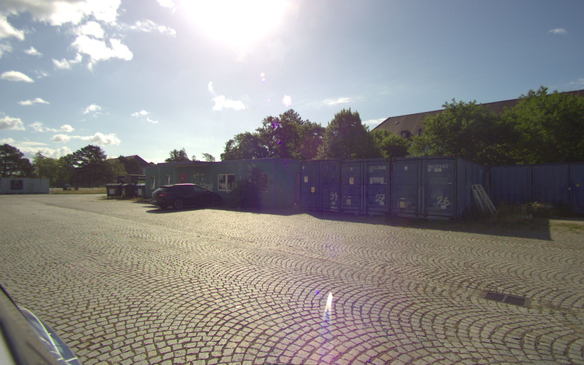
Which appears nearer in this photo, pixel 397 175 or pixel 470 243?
pixel 470 243

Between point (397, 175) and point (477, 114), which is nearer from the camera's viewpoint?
point (397, 175)

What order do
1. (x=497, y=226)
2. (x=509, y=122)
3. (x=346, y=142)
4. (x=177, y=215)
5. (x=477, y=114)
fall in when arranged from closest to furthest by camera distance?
(x=497, y=226)
(x=177, y=215)
(x=509, y=122)
(x=477, y=114)
(x=346, y=142)

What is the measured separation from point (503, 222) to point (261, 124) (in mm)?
42005

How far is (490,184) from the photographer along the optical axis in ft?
55.0

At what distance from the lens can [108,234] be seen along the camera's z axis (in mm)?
9118

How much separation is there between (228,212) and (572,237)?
1356 cm

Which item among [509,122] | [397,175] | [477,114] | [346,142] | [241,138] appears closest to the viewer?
[397,175]

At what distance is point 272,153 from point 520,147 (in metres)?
32.1

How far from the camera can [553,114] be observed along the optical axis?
2609cm

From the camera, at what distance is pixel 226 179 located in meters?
21.0

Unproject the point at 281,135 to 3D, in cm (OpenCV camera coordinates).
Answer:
(-90, -718, 4838)

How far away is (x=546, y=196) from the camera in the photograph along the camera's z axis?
15273 mm

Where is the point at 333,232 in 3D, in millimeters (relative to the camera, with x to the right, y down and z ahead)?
(1492, 1617, 9803)

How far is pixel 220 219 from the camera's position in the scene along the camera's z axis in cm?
1329

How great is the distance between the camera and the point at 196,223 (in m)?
12.1

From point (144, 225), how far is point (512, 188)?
1817 cm

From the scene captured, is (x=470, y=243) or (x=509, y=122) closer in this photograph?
(x=470, y=243)

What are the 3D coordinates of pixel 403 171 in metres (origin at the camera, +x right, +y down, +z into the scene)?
(4.93, -0.41, 12.86)

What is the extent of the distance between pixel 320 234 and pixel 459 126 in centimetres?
2465

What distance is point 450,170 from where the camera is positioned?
11.7m

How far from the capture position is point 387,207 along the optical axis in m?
13.3

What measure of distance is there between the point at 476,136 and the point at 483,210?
53.7ft
